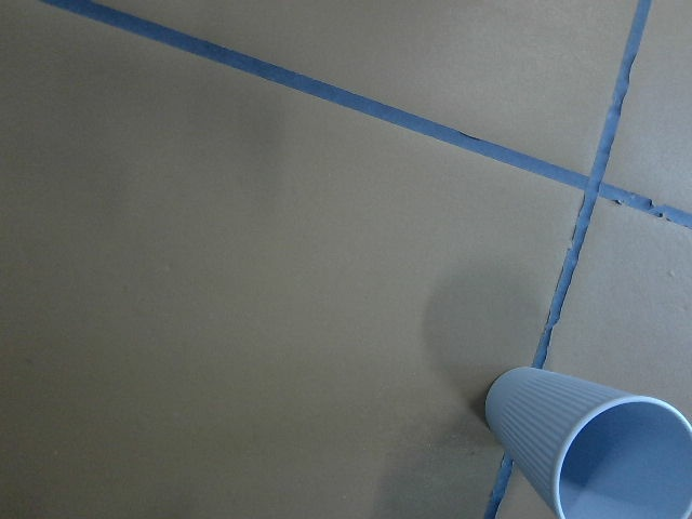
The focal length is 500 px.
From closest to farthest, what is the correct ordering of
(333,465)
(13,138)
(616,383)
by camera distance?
(13,138), (333,465), (616,383)

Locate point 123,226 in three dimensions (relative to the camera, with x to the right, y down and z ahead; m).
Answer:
(-0.136, -0.022, 0.307)

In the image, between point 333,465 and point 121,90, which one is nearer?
point 121,90

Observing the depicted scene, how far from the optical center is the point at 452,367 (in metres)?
0.345

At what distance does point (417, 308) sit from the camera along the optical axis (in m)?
0.339

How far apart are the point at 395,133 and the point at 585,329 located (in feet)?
0.638

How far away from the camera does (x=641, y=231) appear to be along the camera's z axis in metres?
0.363

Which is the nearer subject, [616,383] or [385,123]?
[385,123]

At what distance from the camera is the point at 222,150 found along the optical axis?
313 millimetres

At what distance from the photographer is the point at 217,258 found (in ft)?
1.039

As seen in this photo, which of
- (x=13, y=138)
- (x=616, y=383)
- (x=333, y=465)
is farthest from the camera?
(x=616, y=383)

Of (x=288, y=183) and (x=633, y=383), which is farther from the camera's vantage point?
(x=633, y=383)

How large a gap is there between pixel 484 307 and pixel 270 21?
0.233 meters

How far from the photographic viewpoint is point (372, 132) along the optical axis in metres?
0.327

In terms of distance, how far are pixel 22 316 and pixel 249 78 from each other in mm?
199

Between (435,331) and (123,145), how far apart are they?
0.757 ft

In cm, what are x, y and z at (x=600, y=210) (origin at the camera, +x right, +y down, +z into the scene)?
(18.0, -3.7, 35.6)

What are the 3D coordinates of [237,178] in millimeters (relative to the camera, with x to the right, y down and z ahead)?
(-68, -52, 316)

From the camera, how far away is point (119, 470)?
314 mm

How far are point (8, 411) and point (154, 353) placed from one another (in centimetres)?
9.1

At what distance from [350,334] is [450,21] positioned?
217 millimetres

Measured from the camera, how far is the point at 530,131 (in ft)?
1.131

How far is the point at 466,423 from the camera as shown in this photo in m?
0.349
